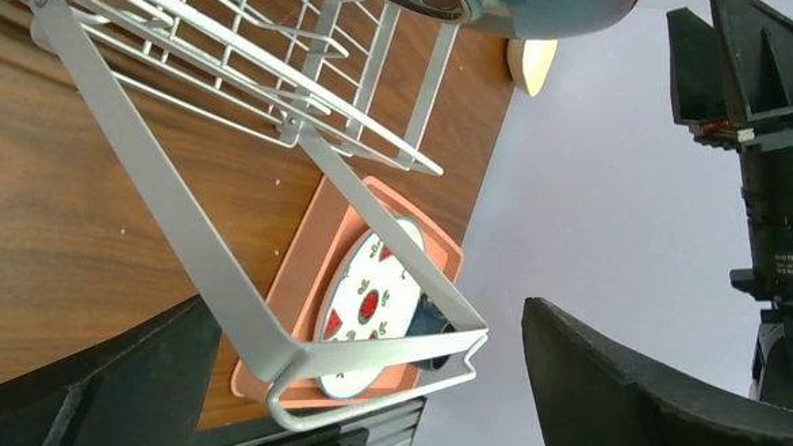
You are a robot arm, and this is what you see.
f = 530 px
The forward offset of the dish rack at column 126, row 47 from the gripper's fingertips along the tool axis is 17.8 cm.
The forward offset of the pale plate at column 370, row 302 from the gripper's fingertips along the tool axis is 23.6 cm.
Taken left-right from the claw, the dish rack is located 13.8 cm to the left.
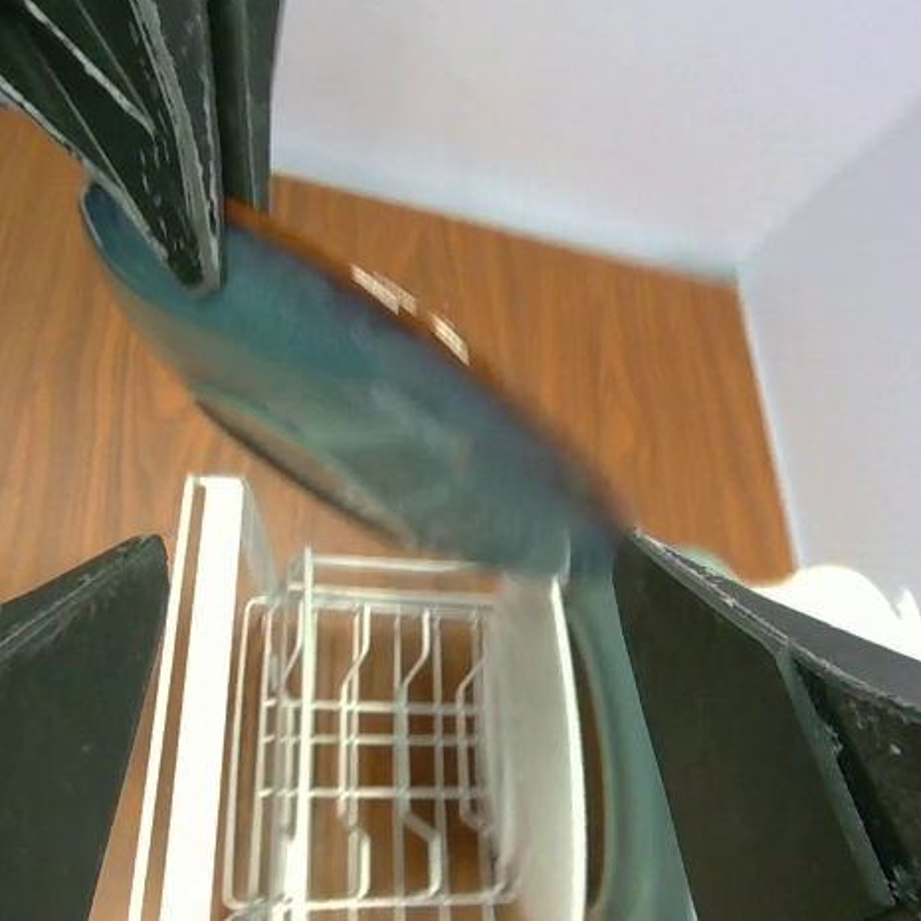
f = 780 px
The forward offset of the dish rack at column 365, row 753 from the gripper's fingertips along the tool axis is 8.4 cm.
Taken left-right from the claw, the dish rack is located 1.8 cm to the left.
